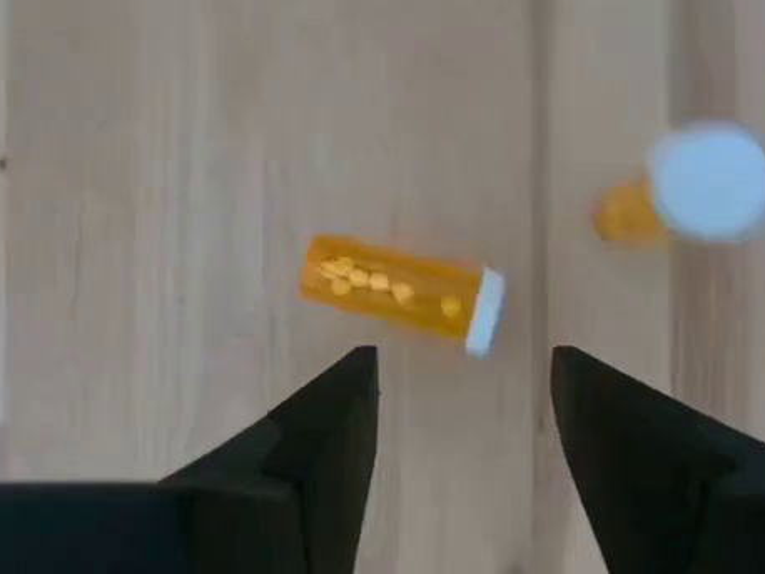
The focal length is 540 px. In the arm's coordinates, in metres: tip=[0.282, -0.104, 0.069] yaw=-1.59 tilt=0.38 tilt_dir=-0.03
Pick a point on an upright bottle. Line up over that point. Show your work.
Upright bottle: pixel (695, 186)
Going straight down, the gripper lands at: (448, 341)
Error right in the picture ≈ 0.053 m
Error up in the picture ≈ 0.041 m
Picture right, in the arm's axes = (cos(yaw), sin(yaw)) = (cos(-1.59), sin(-1.59)) = (-0.019, -1.000)
Picture up, in the arm's axes = (-sin(yaw), cos(yaw)) = (1.000, -0.019)
Move = error right × picture right + error up × picture up = 0.053 × (-0.019, -1.000) + 0.041 × (1.000, -0.019) = (0.040, -0.054) m
Goal = tip + move = (0.282, -0.104) + (0.040, -0.054) = (0.322, -0.158) m
Length of the move = √(0.040² + (-0.054)²) = 0.067 m
Already lined up (within 0.02 m)? 0.067 ≥ 0.02, so no
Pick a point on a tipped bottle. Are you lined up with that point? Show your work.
Tipped bottle: pixel (400, 294)
Going straight down, the gripper lands at: (448, 341)
Error right in the picture ≈ -0.016 m
Error up in the picture ≈ 0.017 m
Picture right, in the arm's axes = (cos(yaw), sin(yaw)) = (cos(-1.59), sin(-1.59)) = (-0.019, -1.000)
Picture up, in the arm's axes = (-sin(yaw), cos(yaw)) = (1.000, -0.019)
Move = error right × picture right + error up × picture up = -0.016 × (-0.019, -1.000) + 0.017 × (1.000, -0.019) = (0.017, 0.016) m
Goal = tip + move = (0.282, -0.104) + (0.017, 0.016) = (0.299, -0.088) m
Length of the move = √(0.017² + 0.016²) = 0.023 m
Lined up (within 0.02 m)? 0.023 ≥ 0.02, so no
